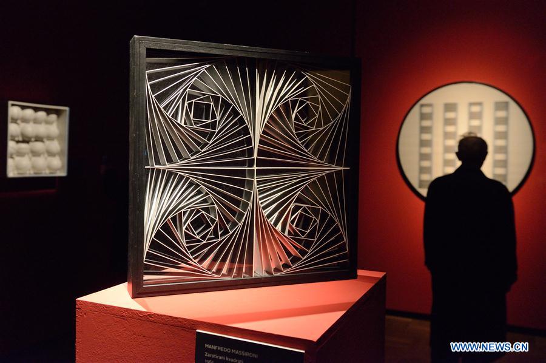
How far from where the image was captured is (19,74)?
3230mm

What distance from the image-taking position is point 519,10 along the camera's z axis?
350cm

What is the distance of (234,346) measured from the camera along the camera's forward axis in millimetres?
1228

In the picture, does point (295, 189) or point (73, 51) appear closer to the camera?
point (295, 189)

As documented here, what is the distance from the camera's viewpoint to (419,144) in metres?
3.80

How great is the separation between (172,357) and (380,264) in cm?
290

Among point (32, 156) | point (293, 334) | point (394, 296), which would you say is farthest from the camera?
point (394, 296)

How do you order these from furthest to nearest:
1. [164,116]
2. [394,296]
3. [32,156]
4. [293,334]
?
[394,296] → [32,156] → [164,116] → [293,334]

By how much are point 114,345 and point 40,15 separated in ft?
9.02

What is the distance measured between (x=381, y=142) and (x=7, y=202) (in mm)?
2709

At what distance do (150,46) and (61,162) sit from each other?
2.40 m

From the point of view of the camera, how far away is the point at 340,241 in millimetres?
1721

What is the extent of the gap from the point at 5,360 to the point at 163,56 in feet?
8.71

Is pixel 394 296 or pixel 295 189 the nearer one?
pixel 295 189

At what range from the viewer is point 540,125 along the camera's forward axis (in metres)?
3.48

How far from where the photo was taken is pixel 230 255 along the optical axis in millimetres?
1575

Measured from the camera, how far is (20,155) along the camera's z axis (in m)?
3.23

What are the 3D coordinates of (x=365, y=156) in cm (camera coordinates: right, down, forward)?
(75, -20, 402)

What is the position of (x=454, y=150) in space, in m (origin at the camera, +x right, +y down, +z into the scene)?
(1.34, -0.23, 3.69)

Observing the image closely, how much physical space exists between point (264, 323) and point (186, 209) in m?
0.44

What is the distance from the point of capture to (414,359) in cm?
318

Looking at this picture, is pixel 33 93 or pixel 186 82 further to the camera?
pixel 33 93

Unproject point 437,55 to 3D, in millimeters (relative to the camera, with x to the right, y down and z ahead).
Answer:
(1236, -948, 3750)
